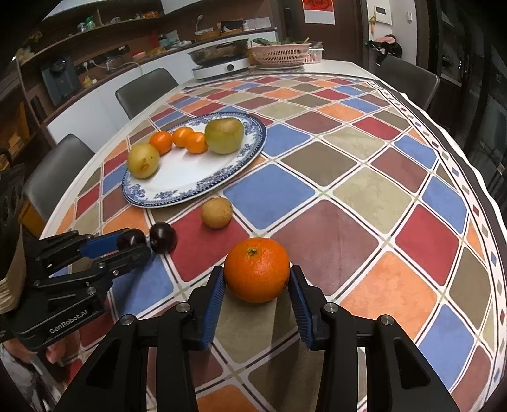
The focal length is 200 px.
Question: If someone blew on the blue-rimmed white plate at 177,187 from the side facing the middle of the photo, which way would it drift in the image, right or left?
Answer: Left.

Question: If someone at the camera is told to take the leftmost of the two, which do they pick, the small tan fruit at 216,212 or the dark plum at 131,238?
Answer: The dark plum.

Question: To put the blue-rimmed white plate at 177,187 at the image centre by sliding the object itself, should it move right or left?
Answer: Right.

Question: When handing tools across in bottom-to-top image order, which of the electric hotpot at 222,59 or the small tan fruit at 216,212 passes over last?
Answer: The electric hotpot.

